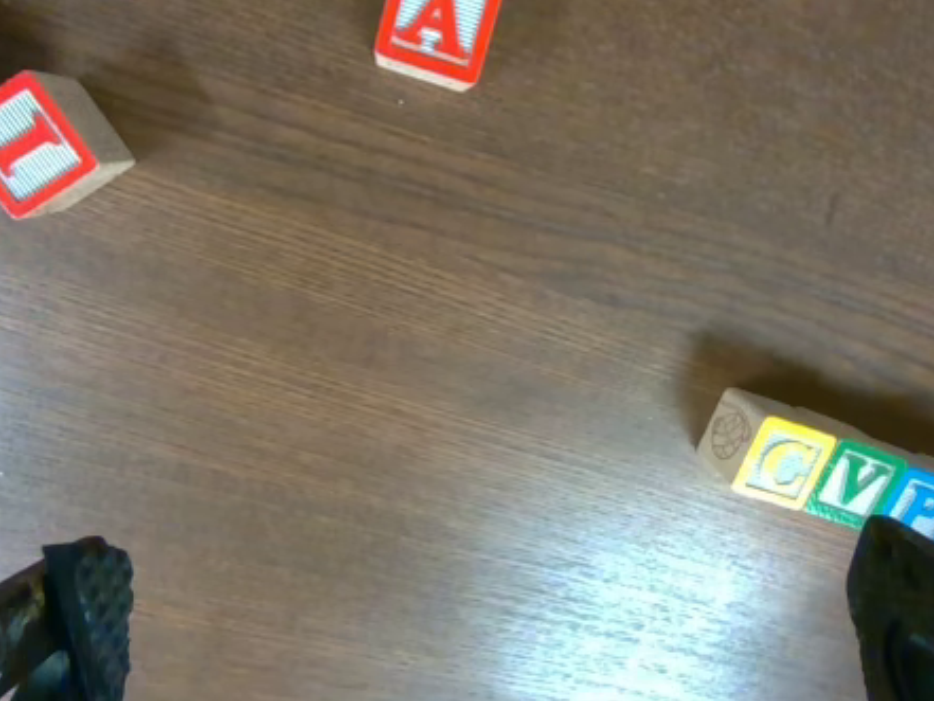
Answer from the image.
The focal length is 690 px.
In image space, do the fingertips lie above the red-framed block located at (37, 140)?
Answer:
No
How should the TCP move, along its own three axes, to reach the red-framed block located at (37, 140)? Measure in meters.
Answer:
Left by 0.117 m, up by 0.037 m, forward by 0.119 m
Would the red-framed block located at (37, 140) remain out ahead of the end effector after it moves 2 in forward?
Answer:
Yes
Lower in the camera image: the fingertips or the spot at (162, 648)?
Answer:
The spot at (162, 648)
